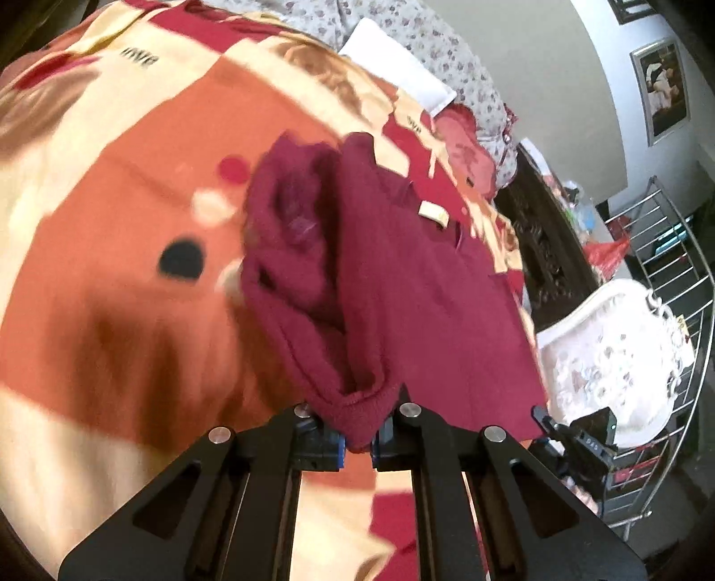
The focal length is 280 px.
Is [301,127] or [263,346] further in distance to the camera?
[301,127]

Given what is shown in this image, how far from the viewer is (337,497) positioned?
13.2cm

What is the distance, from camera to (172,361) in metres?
0.111

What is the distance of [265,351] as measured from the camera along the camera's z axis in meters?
0.148

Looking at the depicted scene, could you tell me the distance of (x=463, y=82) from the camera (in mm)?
733

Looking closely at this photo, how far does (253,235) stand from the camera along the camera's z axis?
175 millimetres

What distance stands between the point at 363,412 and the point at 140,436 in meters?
0.105

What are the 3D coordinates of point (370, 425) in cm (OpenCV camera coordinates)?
(0.5, 4.1, 7.8)

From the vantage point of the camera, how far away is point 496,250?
2.092 ft

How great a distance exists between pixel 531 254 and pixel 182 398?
137.9cm

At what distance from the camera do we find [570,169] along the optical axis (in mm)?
1335

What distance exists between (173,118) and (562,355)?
37.10 inches

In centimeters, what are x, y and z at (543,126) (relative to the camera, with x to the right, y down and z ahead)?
(110.1, -96.5, 109.6)

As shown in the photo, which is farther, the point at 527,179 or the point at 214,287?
the point at 527,179

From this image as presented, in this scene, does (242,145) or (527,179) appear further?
(527,179)

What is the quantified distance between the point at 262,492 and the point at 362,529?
13.8 cm

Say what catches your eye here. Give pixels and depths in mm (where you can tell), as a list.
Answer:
- maroon fleece garment [402, 286]
- white ornate chair [617, 358]
- orange patterned blanket [112, 233]
- dark carved bedside cabinet [550, 250]: 1024 mm
- metal drying rack [670, 268]
- white pillow [398, 63]: 622 mm

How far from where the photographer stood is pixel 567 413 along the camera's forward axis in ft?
1.803
